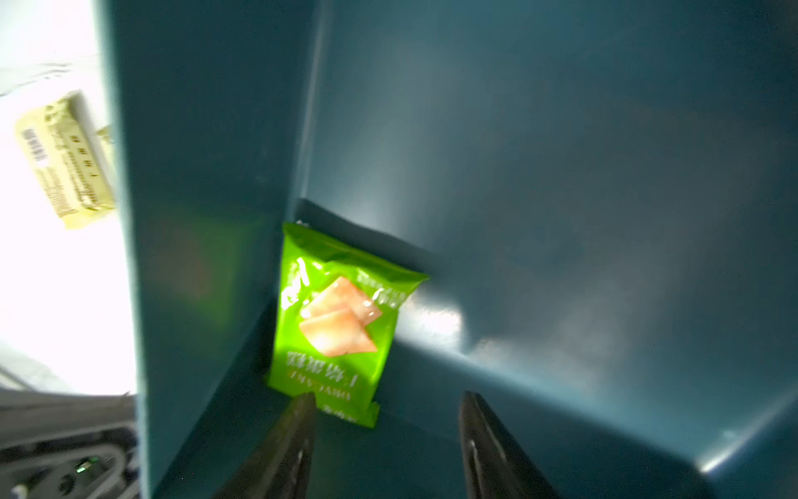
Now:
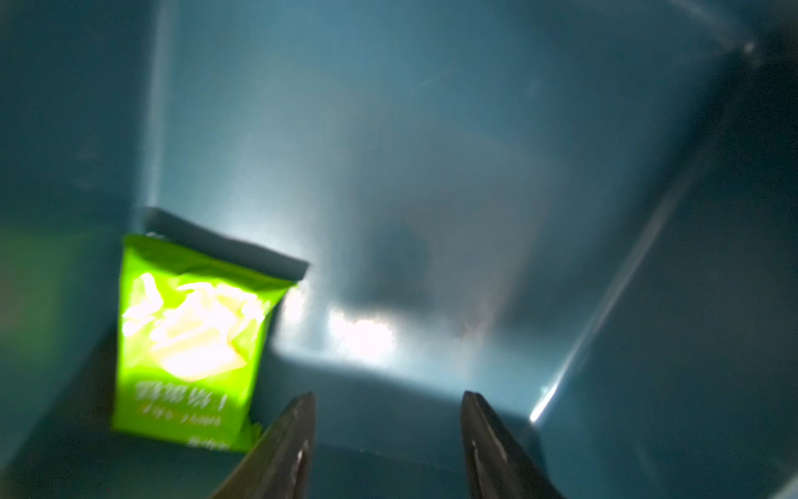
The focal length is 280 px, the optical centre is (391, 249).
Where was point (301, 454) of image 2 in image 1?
on the gripper
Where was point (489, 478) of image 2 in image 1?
on the gripper
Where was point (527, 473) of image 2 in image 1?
on the gripper
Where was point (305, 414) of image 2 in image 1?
on the gripper
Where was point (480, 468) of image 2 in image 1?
on the gripper
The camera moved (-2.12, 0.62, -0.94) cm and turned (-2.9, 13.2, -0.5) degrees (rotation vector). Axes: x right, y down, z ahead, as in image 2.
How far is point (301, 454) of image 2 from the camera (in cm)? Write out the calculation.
Same point in image 1: it moves with the camera, so can't triangulate
Estimated depth ≈ 8.3 cm
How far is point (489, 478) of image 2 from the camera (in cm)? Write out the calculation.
Same point in image 1: it moves with the camera, so can't triangulate
Estimated depth ≈ 7.5 cm
